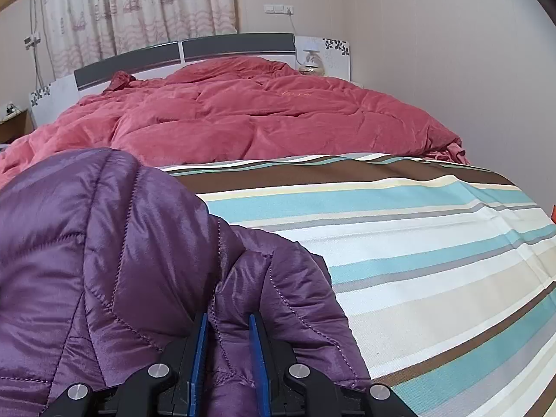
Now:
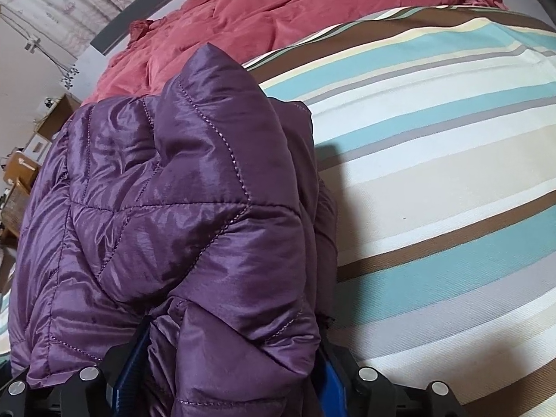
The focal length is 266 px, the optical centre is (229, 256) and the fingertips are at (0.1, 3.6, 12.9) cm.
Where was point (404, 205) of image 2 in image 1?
[379, 341]
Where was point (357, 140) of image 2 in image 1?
[339, 275]
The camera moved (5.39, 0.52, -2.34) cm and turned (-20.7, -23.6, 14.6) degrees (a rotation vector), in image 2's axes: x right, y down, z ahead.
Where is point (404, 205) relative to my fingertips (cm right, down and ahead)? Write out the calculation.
In image 1: (379, 341)
Lens distortion: significant, but it mostly cancels in the depth
Corrected for the turn = (379, 341) rotated by (20.7, 23.6, -14.6) degrees = (585, 182)
Parallax in x = 585 - 404 = 181 px
Pixels from centre = 585 - 229 = 356 px
Depth = (focal length * move right - pixels from centre * move ahead) / parallax = (266 * 5.39 - 356 * (-2.34)) / 181 = (1433.74 - (-833.04)) / 181 = 2266.78 / 181 = 12.5 cm
Right of the camera ≈ 9.9 cm
Down from the camera ≈ -2.9 cm
From the fingertips = (right, down, depth) - fingertips = (9.9, -2.9, 12.5) - (0.1, 3.6, 12.9) = (9.8, -6.5, -0.4) cm
Would the fingertips close on that exact spot? no
